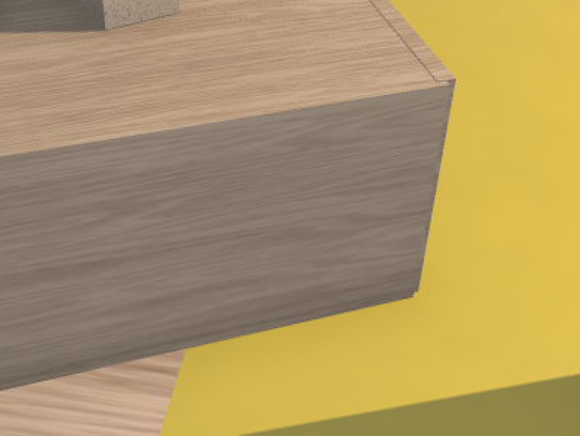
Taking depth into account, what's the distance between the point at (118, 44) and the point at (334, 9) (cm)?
12.7

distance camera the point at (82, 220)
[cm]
45.5

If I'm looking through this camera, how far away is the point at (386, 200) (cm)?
51.5

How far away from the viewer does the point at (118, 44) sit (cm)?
49.2

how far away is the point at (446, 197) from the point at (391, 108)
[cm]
19.5

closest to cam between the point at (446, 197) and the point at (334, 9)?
point at (334, 9)

